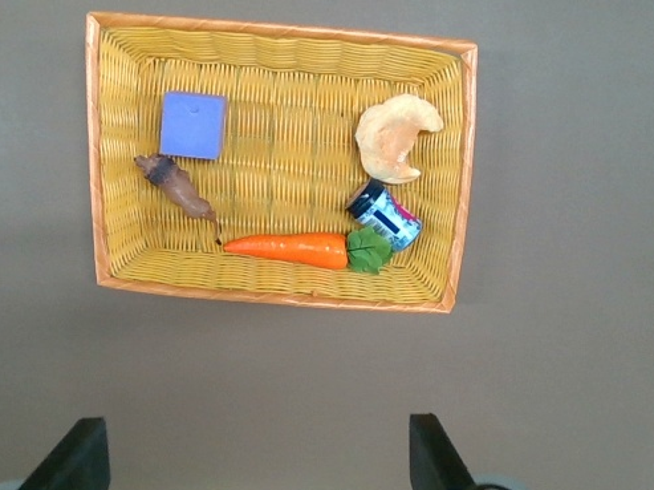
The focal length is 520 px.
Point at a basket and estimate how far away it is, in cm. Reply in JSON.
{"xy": [299, 84], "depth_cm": 57.3}
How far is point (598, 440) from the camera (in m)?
0.650
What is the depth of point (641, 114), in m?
0.584
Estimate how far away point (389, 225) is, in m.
0.563
